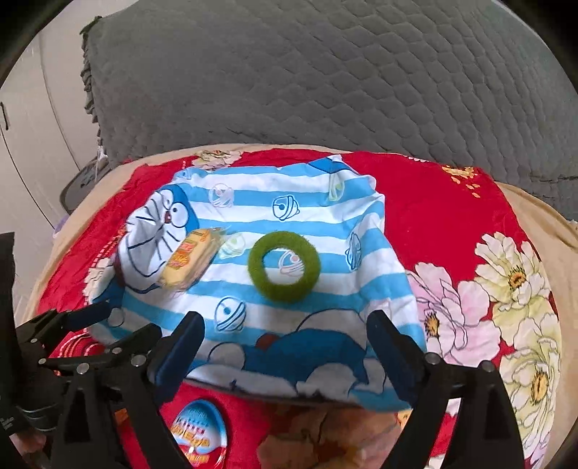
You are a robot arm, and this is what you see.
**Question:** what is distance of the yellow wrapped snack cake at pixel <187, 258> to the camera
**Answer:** About 22.2 centimetres.

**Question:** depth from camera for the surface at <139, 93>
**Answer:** Somewhere near 37.5 centimetres.

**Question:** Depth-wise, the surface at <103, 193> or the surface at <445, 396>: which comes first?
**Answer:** The closer one is the surface at <445, 396>.

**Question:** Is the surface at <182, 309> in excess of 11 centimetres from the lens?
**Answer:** Yes

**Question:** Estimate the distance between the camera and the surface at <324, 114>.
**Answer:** 39.6 centimetres, roughly.

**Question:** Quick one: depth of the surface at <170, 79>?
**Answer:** The depth is 35.7 centimetres.

